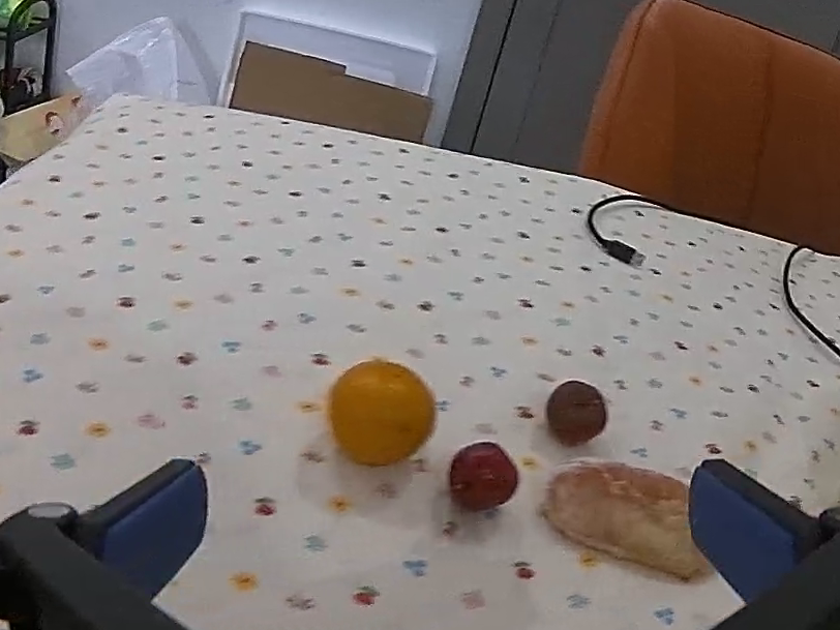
<question>Is the claim 'the dark brown fruit at [576, 410] is not on the left side of the photo' correct?</question>
<answer>Yes</answer>
<question>Would turning the camera to the left make the dark brown fruit at [576, 410] drift toward the edge of the frame?</question>
<answer>Yes</answer>
